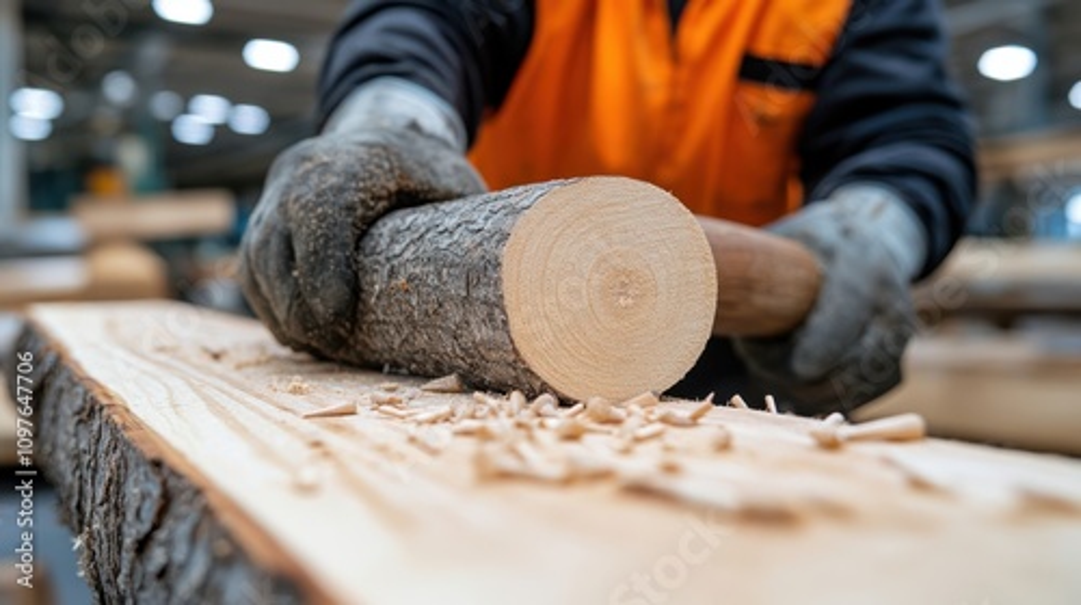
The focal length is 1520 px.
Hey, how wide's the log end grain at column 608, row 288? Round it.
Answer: Somewhere near 4in.
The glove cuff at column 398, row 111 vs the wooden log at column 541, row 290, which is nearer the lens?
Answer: the wooden log
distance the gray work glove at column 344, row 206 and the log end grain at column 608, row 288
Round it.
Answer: The distance is about 7in.
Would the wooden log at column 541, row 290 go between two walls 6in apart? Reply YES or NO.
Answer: YES
